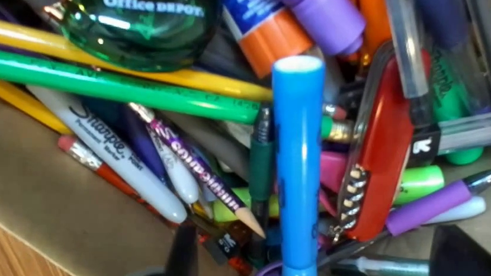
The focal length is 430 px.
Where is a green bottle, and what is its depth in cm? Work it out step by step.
Location: (141, 22)
Endpoints: (59, 24), (215, 24)
Span in the image = 215 - 59 = 156 px
Physical span ~ 5.0 cm
Distance = focal length * physical span / span in the image = 430 * 5.0 / 156 = 13.8 cm
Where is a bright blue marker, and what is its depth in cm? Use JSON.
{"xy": [299, 172], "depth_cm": 16.7}
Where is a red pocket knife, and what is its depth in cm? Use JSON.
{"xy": [382, 155], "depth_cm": 17.5}
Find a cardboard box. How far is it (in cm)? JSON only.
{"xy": [30, 172], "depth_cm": 16.0}
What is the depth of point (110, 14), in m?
0.134
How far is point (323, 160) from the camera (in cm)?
19.7
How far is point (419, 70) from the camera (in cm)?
14.6
